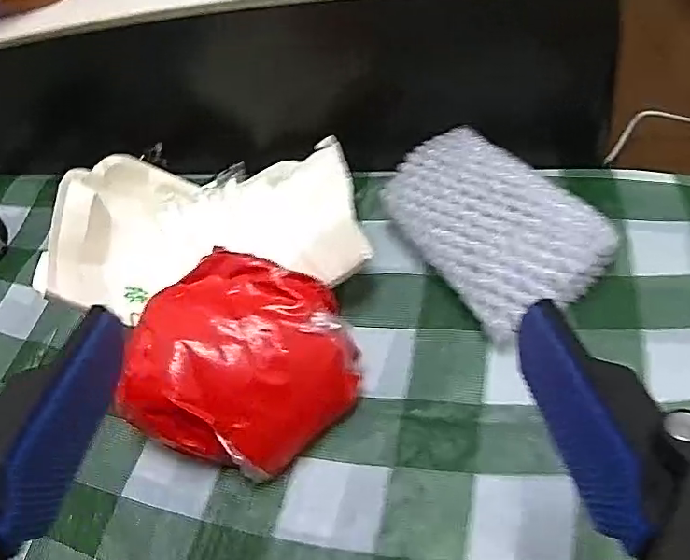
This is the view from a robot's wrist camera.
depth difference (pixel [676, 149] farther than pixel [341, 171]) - 18 inches
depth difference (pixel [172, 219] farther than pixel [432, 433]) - 2 inches
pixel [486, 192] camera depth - 8 inches
